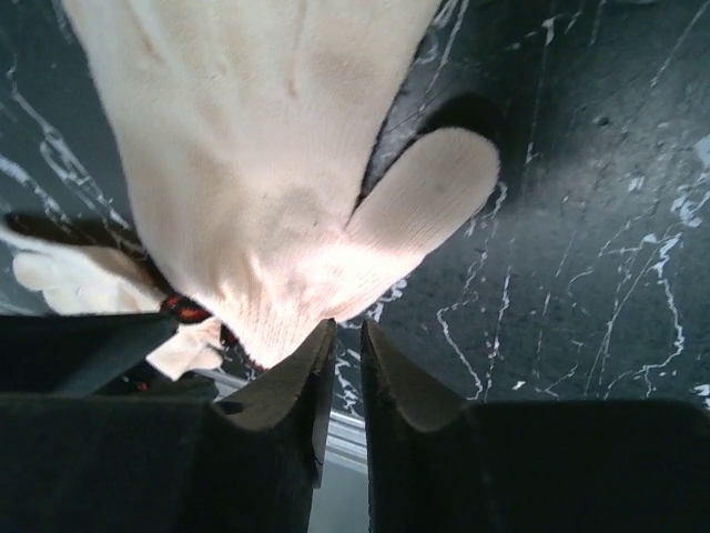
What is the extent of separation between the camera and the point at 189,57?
5.27 inches

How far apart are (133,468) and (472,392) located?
0.211m

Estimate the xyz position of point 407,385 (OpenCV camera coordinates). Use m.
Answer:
(0.010, 0.023, 0.086)

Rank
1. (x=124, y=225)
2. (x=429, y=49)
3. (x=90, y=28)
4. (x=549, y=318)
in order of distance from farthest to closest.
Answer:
1. (x=124, y=225)
2. (x=549, y=318)
3. (x=90, y=28)
4. (x=429, y=49)

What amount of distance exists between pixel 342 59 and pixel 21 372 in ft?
0.488

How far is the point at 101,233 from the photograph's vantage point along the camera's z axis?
0.836ft

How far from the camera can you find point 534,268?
0.150 m

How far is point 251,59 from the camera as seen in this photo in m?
0.128

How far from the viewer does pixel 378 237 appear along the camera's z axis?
158 millimetres

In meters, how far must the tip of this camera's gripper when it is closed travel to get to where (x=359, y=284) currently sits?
0.032

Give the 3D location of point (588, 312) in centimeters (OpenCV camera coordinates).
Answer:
(8.3, 1.5, 15.5)

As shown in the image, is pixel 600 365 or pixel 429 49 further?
pixel 600 365

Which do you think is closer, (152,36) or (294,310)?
(152,36)

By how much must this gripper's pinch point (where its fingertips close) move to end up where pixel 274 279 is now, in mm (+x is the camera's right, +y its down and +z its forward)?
(-32, -16, 34)

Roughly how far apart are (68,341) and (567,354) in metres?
0.190

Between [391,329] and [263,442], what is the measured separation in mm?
167

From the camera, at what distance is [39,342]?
148mm

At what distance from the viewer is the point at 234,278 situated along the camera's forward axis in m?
0.183

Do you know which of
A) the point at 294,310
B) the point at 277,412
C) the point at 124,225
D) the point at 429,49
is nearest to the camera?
the point at 277,412

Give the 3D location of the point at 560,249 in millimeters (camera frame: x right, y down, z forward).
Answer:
(67, -7, 141)

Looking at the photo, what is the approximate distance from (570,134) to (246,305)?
0.140m

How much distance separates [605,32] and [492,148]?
0.117 ft

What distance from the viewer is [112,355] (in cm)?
17.1

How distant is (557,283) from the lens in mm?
151

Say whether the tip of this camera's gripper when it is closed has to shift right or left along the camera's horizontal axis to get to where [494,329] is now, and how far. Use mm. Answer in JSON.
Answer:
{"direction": "right", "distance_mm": 60}

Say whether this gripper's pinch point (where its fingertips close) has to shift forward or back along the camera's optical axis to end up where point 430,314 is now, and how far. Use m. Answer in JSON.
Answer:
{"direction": "forward", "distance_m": 0.041}
